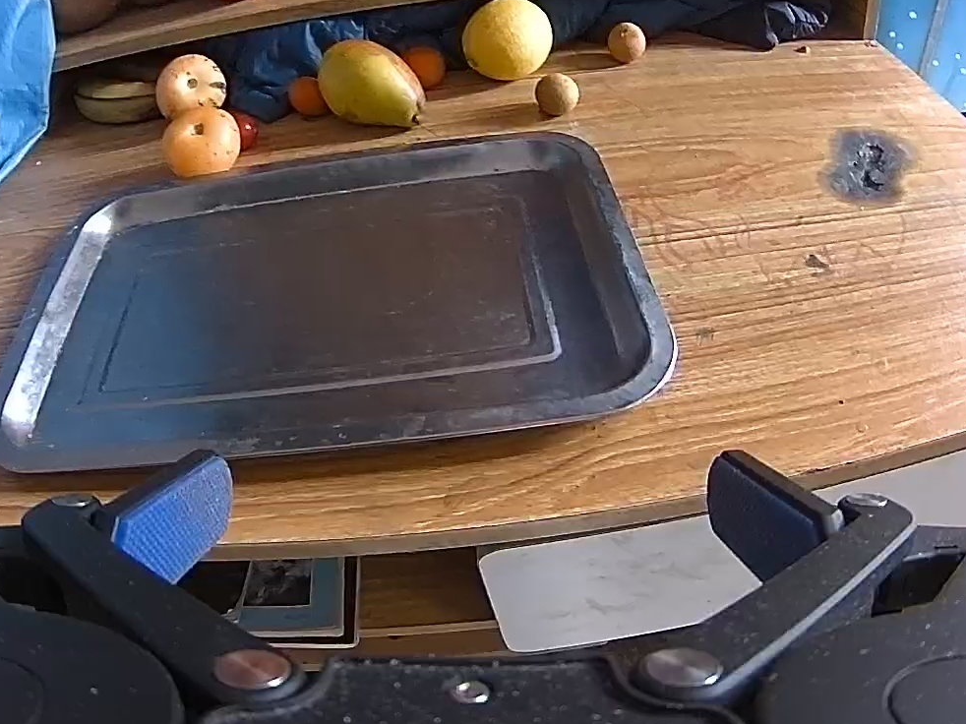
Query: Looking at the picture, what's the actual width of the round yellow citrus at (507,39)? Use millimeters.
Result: around 56 mm
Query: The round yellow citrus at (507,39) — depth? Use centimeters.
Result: around 45.1 cm
